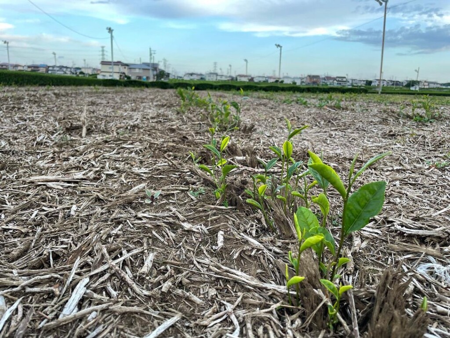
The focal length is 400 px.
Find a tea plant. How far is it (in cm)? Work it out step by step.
Position in the image: (218, 165)
Edges: (212, 128), (224, 205)
Size in pixels = √((224 − 212)² + (205 − 128)²) = 78 px
True size ≈ 19.0 cm
Depth = focal length × true size ÷ size in pixels = 400 × 19.0 ÷ 78 = 97.4 cm
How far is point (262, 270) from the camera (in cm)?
90.2
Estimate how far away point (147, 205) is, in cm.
95.5
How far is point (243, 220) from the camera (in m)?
0.940
